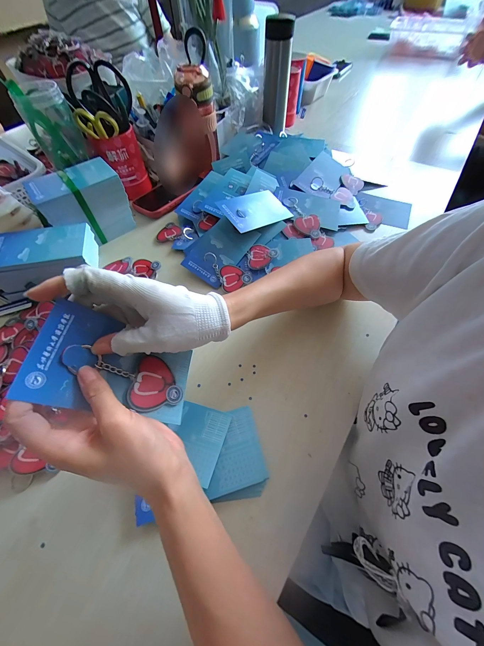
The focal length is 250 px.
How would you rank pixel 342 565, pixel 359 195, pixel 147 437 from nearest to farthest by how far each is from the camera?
pixel 147 437 < pixel 342 565 < pixel 359 195

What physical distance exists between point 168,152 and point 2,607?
2.413 ft

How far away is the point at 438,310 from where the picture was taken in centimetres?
22.2

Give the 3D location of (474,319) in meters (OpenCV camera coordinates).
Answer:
(0.178, -0.003, 0.191)

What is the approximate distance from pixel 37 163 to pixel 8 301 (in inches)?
12.20

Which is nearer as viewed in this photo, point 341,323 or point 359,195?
point 341,323

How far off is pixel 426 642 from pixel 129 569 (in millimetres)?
256

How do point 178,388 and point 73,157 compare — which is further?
point 73,157

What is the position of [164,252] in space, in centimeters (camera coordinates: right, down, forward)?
(-14.6, -13.2, 47.1)

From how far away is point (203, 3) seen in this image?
0.596 metres

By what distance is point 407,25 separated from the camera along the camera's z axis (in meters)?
1.454

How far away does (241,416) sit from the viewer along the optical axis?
306mm

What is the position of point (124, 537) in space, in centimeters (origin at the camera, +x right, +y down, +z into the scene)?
(-12.0, 21.9, 25.6)

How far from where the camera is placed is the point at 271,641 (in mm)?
190

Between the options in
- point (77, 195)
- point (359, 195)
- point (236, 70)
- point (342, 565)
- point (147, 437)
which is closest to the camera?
point (147, 437)

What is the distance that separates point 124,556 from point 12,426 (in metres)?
0.183

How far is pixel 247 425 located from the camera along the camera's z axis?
0.986ft

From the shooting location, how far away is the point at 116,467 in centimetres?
17.1

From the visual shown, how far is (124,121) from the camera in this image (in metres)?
0.484

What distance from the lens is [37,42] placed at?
1.976ft

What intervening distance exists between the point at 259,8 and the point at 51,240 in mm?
1763

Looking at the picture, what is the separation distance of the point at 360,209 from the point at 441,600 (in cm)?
56.3
